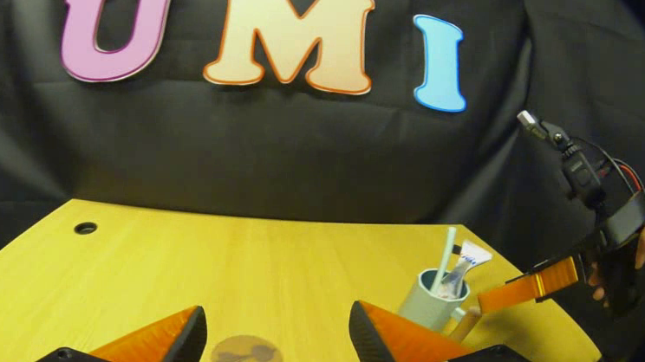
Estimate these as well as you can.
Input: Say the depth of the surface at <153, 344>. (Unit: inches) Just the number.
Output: 3.1
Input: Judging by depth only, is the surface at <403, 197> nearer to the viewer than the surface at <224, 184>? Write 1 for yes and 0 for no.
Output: 0
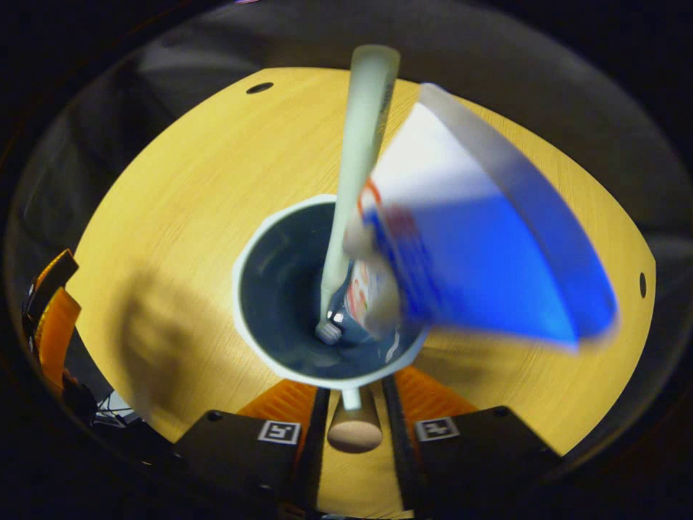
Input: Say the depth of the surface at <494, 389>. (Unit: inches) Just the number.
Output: 6.4
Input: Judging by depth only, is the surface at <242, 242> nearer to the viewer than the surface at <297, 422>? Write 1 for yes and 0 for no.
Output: 0
